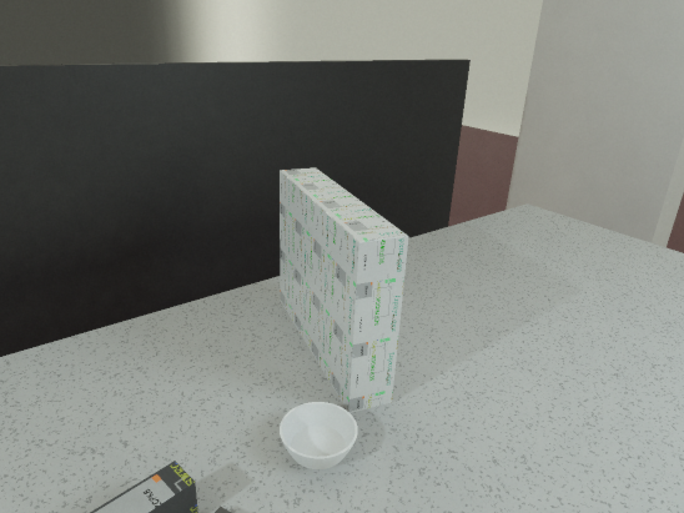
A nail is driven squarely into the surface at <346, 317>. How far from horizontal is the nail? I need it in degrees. 0 deg.
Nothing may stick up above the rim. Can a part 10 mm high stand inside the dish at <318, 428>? Yes.
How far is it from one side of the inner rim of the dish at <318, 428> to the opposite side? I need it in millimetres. 63 mm.
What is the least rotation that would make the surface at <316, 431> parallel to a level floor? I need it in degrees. 2 deg.
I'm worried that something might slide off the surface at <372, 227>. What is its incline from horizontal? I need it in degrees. 0 deg.
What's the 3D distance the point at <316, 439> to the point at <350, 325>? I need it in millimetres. 105 mm.
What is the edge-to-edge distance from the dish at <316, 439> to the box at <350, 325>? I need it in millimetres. 17 mm.
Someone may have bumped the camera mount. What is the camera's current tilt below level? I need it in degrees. 25 deg.
